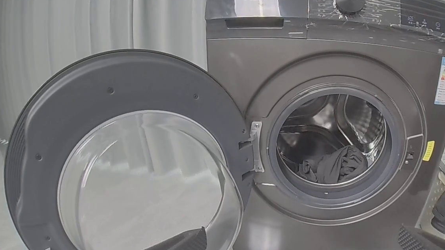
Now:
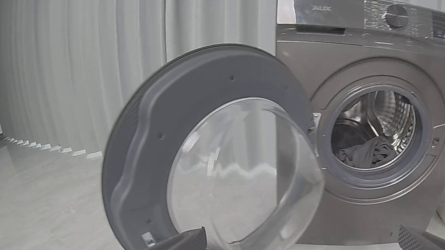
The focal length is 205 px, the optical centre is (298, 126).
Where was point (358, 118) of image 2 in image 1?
[327, 124]
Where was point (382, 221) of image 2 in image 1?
[348, 243]
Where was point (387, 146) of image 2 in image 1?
[357, 158]
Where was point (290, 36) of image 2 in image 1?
[221, 33]
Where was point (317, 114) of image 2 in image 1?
[258, 123]
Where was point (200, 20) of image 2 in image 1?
[167, 20]
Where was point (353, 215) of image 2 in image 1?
[313, 236]
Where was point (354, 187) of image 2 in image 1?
[310, 207]
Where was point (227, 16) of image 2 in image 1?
[193, 15]
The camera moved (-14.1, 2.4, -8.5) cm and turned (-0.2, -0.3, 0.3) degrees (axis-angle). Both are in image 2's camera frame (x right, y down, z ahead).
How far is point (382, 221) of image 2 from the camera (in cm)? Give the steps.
Same point in image 1: (348, 243)
Lens distortion: too large to triangulate
Depth by eye ≈ 67.2 cm
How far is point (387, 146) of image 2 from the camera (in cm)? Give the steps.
Same point in image 1: (357, 158)
Lens distortion: too large to triangulate
Depth by eye ≈ 73.5 cm
